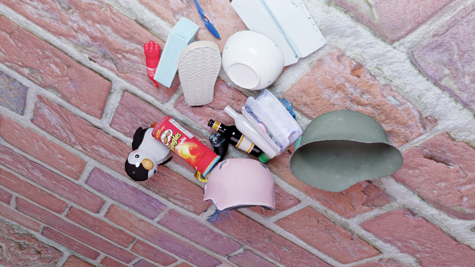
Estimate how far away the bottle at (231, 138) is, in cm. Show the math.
Opposite edges: (211, 119), (256, 156)
Real size across the line of sight ~ 17.6 cm
Apparent size = sqrt((256 - 211)**2 + (156 - 119)**2) = 58 px
Focal length ~ 340 px
Distance from the camera = focal length * real size / apparent size = 340 * 17.6 / 58 = 103.2 cm
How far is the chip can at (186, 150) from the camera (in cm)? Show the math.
Opposite edges: (157, 122), (213, 167)
Real size across the line of sight ~ 22.5 cm
Apparent size = sqrt((213 - 157)**2 + (167 - 122)**2) = 72 px
Distance from the camera = focal length * real size / apparent size = 340 * 22.5 / 72 = 106.2 cm
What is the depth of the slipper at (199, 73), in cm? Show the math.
Opposite edges: (199, 40), (199, 105)
Real size across the line of sight ~ 16.7 cm
Apparent size = 105 - 40 = 65 px
Distance from the camera = focal length * real size / apparent size = 340 * 16.7 / 65 = 87.4 cm
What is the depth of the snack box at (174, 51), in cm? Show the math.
Opposite edges: (190, 19), (158, 82)
Real size across the line of sight ~ 17.8 cm
Apparent size = sqrt((190 - 158)**2 + (82 - 19)**2) = 71 px
Distance from the camera = focal length * real size / apparent size = 340 * 17.8 / 71 = 85.2 cm
